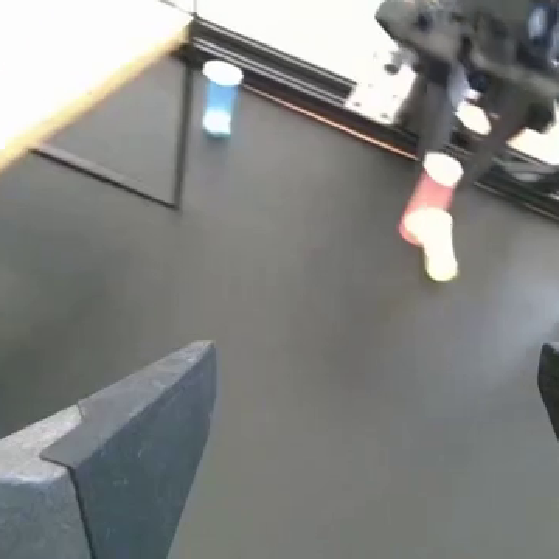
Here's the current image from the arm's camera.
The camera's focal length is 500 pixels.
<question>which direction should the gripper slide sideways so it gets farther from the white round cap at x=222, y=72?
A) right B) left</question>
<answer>A)</answer>
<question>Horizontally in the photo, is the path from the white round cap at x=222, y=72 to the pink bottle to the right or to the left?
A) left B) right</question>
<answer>B)</answer>
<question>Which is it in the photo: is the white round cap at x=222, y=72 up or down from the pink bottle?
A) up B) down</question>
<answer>A)</answer>
